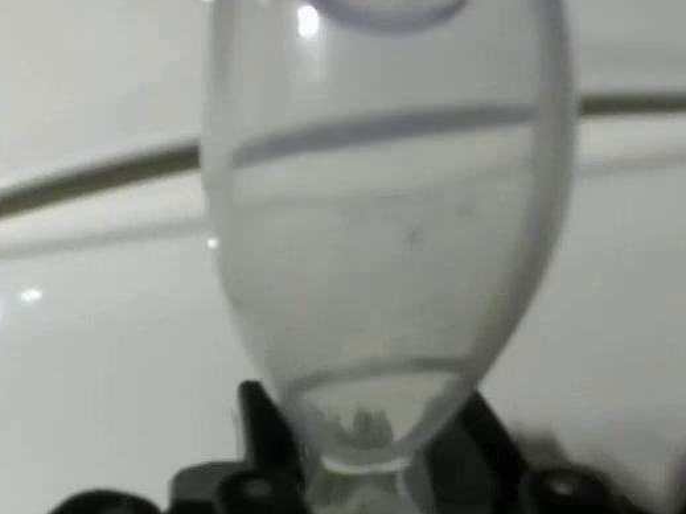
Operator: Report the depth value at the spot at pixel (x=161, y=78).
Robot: The camera is 35.7 cm from the spot at pixel (x=161, y=78).
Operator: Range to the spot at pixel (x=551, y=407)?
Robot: I'd estimate 34.2 cm.
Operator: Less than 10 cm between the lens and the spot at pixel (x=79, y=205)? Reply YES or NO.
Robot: NO
